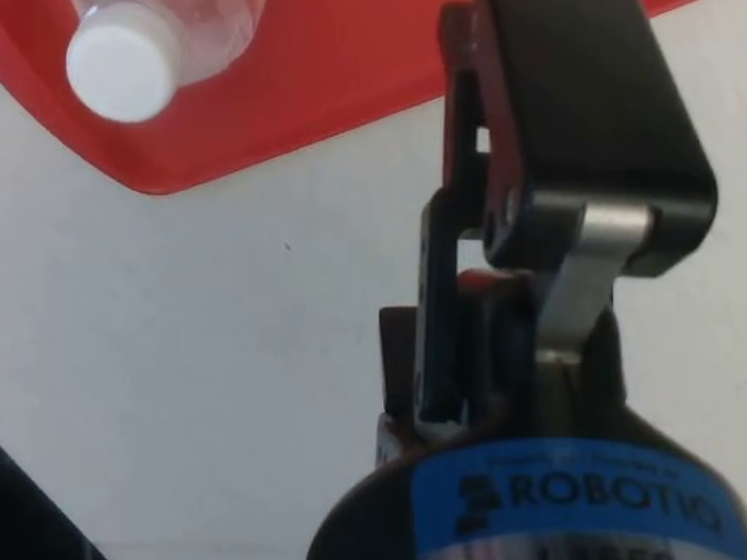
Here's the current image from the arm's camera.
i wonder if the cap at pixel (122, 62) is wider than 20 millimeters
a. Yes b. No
a

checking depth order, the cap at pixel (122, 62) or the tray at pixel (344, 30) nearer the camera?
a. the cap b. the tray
a

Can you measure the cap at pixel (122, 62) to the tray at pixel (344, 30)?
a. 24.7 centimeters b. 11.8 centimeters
a

